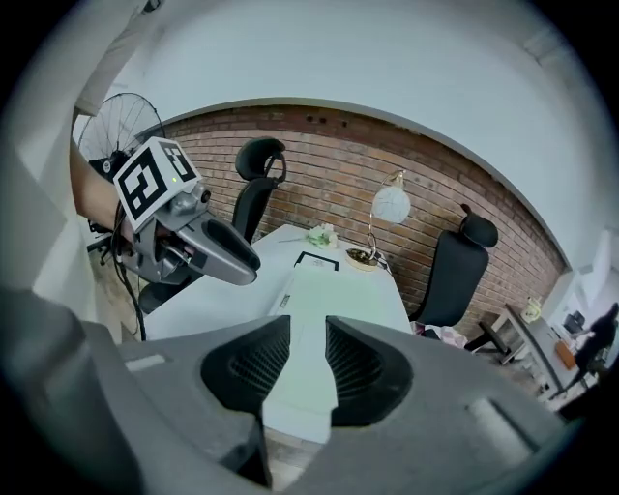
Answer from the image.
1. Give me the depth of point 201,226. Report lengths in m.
Depth: 0.15m.
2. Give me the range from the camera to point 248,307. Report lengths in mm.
Its depth is about 313mm.
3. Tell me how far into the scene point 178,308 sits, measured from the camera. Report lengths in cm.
I'd estimate 25cm.
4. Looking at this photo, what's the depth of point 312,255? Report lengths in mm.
That's 573mm.
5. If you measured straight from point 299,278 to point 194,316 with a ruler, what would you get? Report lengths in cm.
Around 26cm.
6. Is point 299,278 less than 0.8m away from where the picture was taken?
Yes.
